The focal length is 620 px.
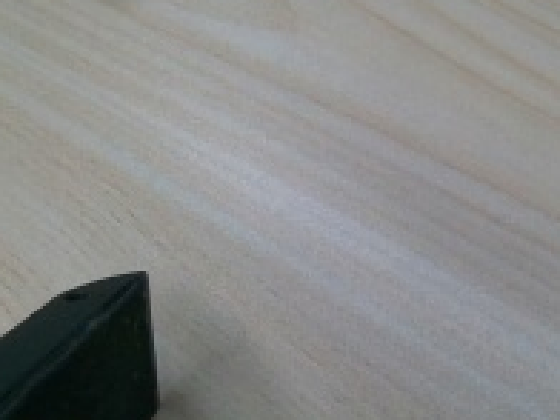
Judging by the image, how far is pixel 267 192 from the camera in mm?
122

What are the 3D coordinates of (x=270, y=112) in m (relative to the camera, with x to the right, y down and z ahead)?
(-0.001, -0.020, 0.131)

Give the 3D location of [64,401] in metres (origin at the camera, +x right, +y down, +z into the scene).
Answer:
(-0.021, 0.019, 0.065)

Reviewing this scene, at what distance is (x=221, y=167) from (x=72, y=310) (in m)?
0.057

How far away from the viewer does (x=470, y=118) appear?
125 mm

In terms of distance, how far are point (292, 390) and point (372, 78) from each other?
68 mm

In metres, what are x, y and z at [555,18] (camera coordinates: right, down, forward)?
(0.062, -0.044, 0.136)

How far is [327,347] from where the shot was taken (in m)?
0.105

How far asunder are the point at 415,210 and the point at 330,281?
0.071 ft

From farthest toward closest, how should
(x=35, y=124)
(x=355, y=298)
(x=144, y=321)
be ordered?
(x=35, y=124) → (x=355, y=298) → (x=144, y=321)

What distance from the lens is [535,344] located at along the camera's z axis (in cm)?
9.9

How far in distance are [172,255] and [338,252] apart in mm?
30

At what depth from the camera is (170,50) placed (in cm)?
14.4

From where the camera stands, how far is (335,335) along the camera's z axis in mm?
105

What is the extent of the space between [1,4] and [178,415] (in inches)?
4.24

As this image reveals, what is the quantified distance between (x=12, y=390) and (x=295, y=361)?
2.10 inches

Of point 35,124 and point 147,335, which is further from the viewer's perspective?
point 35,124

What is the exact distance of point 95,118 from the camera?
0.136 metres

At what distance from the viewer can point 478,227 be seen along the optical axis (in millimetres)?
112

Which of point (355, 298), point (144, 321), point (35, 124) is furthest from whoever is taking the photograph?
point (35, 124)

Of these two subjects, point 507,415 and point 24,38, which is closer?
point 507,415

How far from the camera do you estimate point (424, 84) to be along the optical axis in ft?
0.429

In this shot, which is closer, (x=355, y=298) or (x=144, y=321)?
(x=144, y=321)
